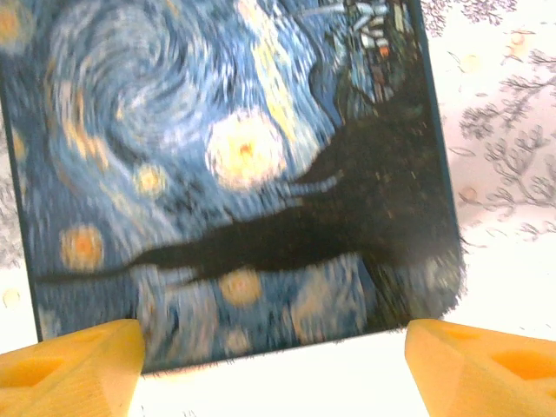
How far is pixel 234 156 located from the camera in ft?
0.325

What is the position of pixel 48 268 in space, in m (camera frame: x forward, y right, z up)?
(0.097, -0.067, -0.017)

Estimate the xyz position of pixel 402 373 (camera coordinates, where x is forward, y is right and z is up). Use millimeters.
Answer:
(176, 64, -86)

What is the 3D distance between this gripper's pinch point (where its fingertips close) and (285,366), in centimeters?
9.2

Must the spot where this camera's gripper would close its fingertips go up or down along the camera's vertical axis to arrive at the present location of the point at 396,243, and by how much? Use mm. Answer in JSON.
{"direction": "up", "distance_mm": 24}

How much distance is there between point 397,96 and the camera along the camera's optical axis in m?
0.101

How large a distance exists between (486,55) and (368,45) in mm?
120

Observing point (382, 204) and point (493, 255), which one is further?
point (493, 255)

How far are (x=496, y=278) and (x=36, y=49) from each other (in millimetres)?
219

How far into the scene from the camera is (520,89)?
0.180 m

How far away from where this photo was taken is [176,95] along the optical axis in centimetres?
9.9

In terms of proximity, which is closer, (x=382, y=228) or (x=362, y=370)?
(x=382, y=228)

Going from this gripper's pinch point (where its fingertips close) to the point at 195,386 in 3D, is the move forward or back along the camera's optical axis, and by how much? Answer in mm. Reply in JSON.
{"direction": "forward", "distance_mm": 78}

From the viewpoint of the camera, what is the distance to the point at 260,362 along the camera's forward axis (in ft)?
0.568

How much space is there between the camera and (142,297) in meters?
0.098

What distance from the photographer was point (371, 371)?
17.5 centimetres

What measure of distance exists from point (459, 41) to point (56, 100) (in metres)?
0.190

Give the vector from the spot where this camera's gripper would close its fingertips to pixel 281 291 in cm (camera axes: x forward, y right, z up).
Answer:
(0.6, -0.2, 1.0)

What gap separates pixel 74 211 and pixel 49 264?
17 millimetres

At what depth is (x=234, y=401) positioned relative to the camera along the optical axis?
0.172m

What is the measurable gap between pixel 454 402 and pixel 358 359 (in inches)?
3.86

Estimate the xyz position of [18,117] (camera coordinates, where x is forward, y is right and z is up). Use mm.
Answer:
(97, -76, 26)

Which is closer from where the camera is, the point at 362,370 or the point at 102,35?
the point at 102,35

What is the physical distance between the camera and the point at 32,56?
97 millimetres
